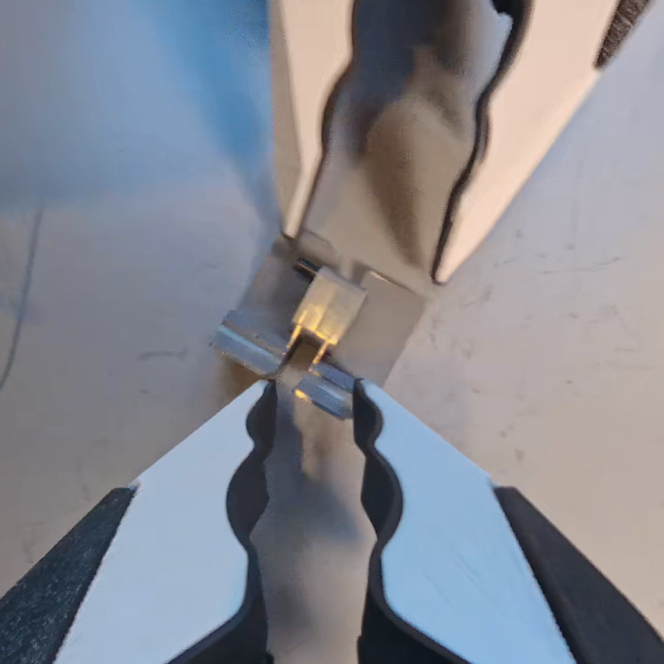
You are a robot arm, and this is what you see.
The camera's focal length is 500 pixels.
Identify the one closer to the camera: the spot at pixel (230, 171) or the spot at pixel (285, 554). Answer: The spot at pixel (285, 554).
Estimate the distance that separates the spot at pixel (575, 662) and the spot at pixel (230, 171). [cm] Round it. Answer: 18 centimeters.
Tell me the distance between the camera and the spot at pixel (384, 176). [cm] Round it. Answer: 20 centimeters.
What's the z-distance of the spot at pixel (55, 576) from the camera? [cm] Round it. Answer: 7 centimeters.
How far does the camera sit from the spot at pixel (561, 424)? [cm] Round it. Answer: 17 centimeters.
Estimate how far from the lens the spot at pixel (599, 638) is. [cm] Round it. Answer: 6 centimeters.
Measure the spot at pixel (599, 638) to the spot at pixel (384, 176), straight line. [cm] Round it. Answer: 16 centimeters.
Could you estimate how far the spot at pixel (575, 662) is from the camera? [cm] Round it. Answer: 6 centimeters.
